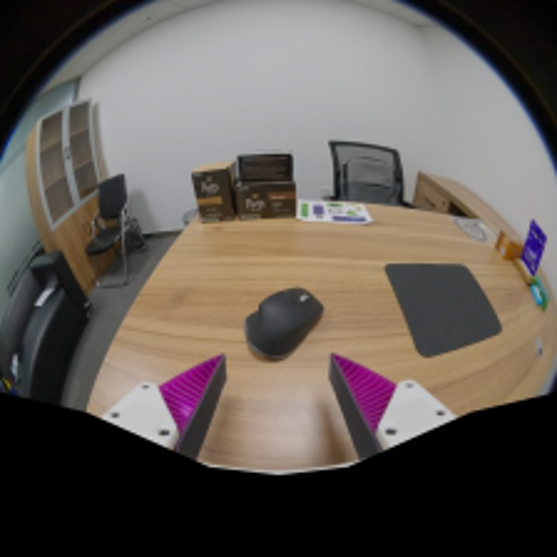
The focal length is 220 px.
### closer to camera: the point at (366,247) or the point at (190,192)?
point at (366,247)

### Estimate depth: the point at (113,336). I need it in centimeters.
109.9

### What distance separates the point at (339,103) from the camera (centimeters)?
116.6

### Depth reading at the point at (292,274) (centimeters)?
38.0

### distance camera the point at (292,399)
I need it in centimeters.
22.0

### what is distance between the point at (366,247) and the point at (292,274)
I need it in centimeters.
18.5

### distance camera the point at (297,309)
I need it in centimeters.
27.2

